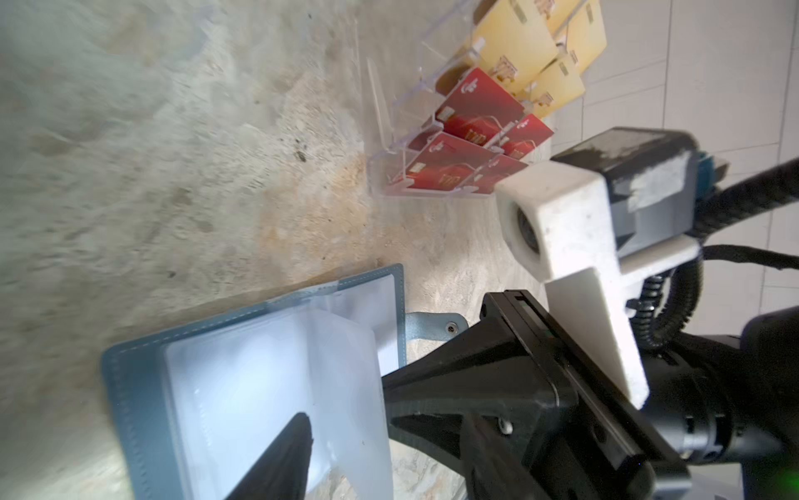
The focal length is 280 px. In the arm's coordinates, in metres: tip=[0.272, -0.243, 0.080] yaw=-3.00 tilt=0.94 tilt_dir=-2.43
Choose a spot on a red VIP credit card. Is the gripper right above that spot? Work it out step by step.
Red VIP credit card: at (450, 158)
Going straight down, the gripper lands at: (275, 373)
Offset right in the picture: about 0.107 m
Offset up in the picture: about 0.118 m
Picture right, in the arm's axes = (cos(yaw), sin(yaw)) = (cos(-3.00), sin(-3.00)) = (-0.990, -0.141)
Picture up, in the arm's axes = (-sin(yaw), cos(yaw)) = (0.141, -0.990)
Move = offset right * picture right + offset up * picture up = 0.107 * (-0.990, -0.141) + 0.118 * (0.141, -0.990) = (-0.089, -0.132) m
Goal = tip + move = (0.272, -0.243) + (-0.089, -0.132) = (0.183, -0.375) m
Length of the move = sqrt((-0.089)^2 + (-0.132)^2) = 0.159 m
Lined up (within 0.02 m)? 0.159 >= 0.02, so no
